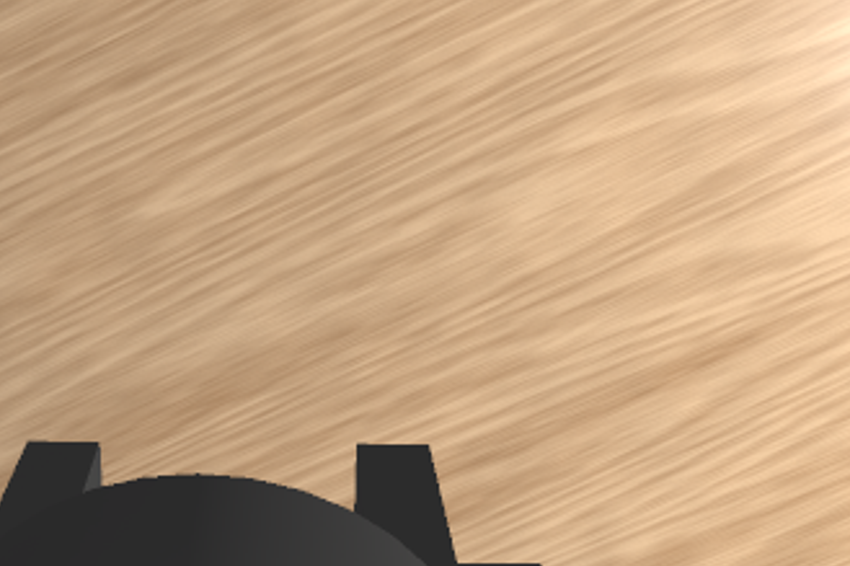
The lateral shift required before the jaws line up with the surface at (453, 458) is seven centimetres right.
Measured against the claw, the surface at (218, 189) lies left.
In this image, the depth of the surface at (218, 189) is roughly thirty-three centimetres.
